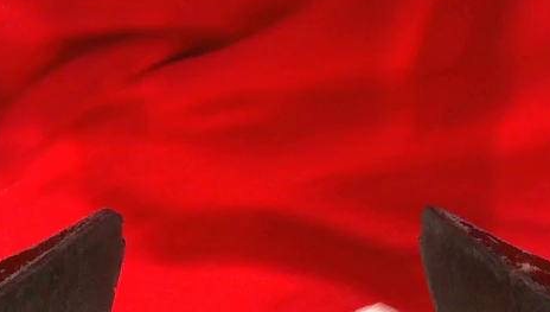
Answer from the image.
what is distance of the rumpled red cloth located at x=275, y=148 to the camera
Approximately 18.6 cm.
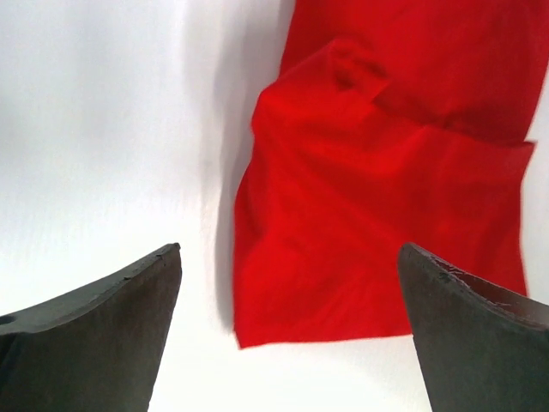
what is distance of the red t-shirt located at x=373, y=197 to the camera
Approximately 25.3 cm.
